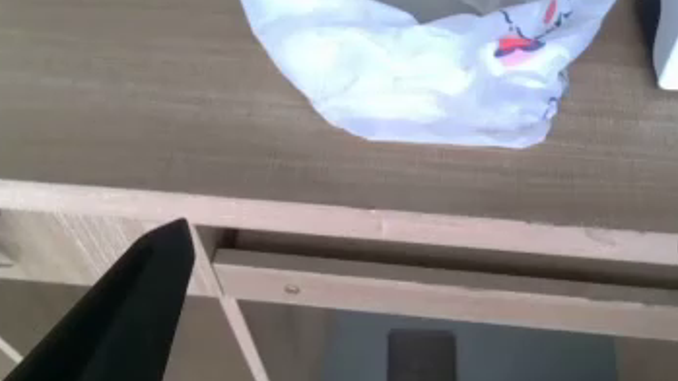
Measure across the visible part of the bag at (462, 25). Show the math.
Actual size ≈ 21.3 cm
Opposite edges: (251, 25), (599, 25)
Size in the image = 599 − 251 = 348 px
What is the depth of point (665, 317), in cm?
46.7
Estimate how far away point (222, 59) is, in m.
0.43
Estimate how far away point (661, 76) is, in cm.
40.6
